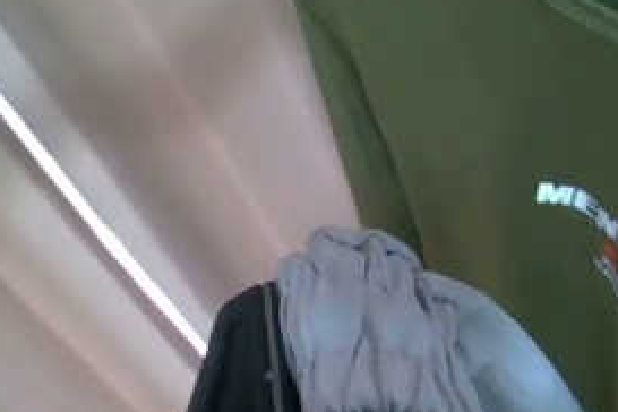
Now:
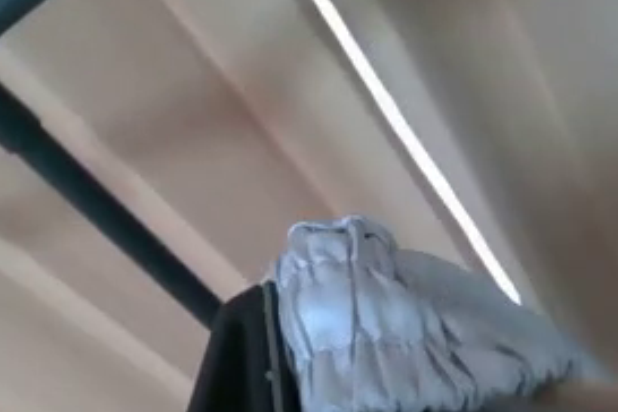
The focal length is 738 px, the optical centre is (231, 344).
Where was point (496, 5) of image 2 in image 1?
[198, 129]
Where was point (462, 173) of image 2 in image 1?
[185, 293]
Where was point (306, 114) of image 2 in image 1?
[13, 236]
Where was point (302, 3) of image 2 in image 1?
out of view
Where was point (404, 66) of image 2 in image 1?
[109, 188]
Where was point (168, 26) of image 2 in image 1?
out of view
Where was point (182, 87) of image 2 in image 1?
out of view
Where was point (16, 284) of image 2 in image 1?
out of view
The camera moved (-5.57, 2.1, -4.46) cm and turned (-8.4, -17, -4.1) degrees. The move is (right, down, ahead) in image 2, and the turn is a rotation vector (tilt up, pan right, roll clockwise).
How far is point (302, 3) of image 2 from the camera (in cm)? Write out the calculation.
Match in image 1: out of view, so can't triangulate
Depth ≈ 55.5 cm
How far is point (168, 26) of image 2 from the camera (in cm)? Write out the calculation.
Match in image 1: out of view, so can't triangulate
Depth ≈ 63.1 cm
